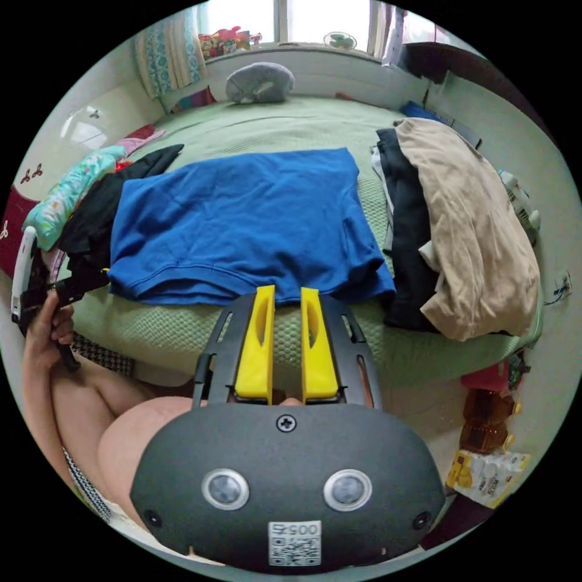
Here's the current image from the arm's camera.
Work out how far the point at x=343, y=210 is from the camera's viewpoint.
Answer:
22.3 centimeters
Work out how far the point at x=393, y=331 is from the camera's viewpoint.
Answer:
18.8 centimeters
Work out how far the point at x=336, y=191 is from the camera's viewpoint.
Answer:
23.9 centimeters
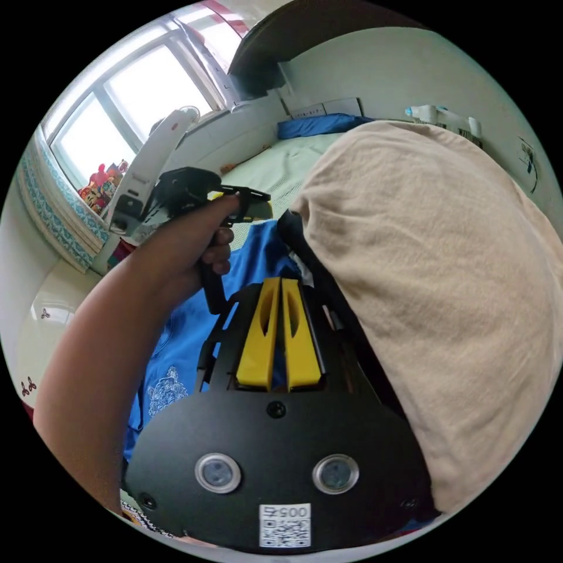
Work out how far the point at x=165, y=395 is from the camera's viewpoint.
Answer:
22.2 centimeters
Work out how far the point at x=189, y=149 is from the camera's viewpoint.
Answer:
90.4 centimeters
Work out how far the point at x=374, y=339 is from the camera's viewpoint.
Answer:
7.9 centimeters
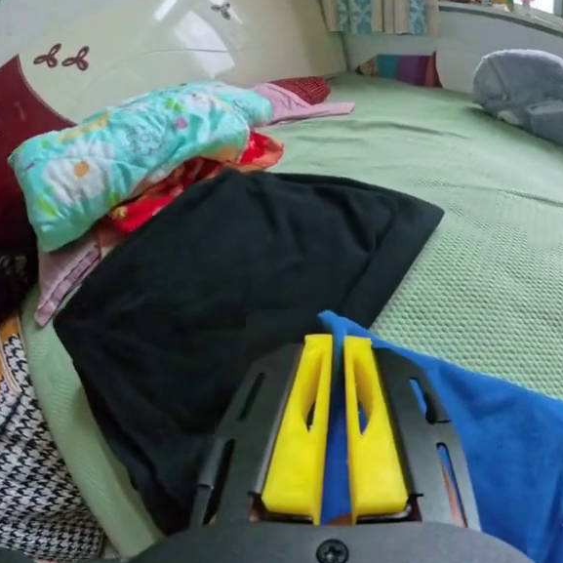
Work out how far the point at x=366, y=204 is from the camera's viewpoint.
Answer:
31.0 centimeters
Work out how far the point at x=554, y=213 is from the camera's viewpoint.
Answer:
31.1 centimeters
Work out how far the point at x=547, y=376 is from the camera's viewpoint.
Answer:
16.2 centimeters
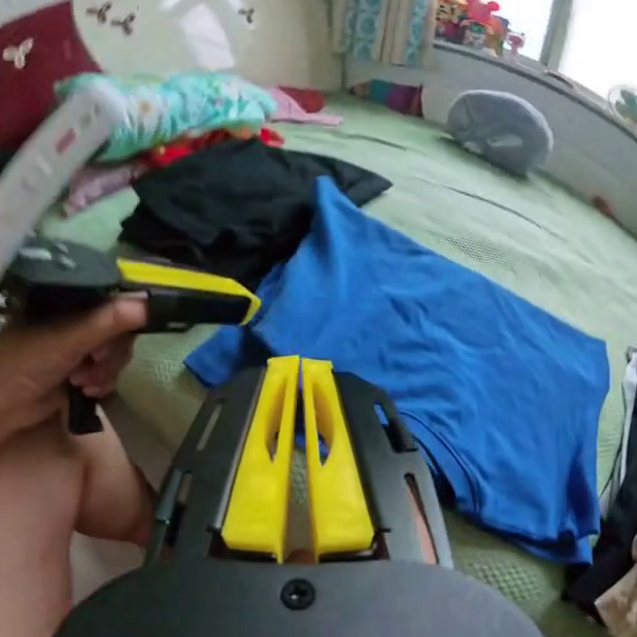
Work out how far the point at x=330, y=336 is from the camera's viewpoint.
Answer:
33.0 centimeters
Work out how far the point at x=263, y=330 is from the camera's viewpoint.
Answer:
30.3 centimeters
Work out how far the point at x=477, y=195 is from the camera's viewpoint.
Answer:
69.6 centimeters
